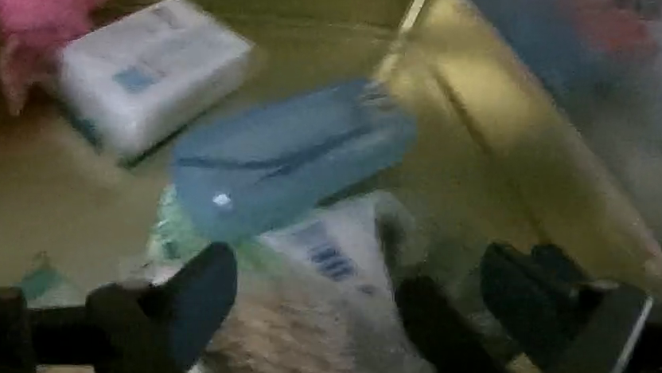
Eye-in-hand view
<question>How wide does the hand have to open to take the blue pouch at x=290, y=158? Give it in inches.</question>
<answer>Somewhere near 2.1 inches.</answer>
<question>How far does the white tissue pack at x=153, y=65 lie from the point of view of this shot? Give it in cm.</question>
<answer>Roughly 26.7 centimeters.</answer>
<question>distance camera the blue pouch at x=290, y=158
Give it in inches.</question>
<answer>10.1 inches.</answer>
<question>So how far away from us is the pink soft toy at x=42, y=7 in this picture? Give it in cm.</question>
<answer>I'd say 24.6 centimeters.</answer>
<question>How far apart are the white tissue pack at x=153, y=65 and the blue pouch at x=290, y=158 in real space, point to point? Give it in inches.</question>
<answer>About 3.1 inches, straight-line.</answer>
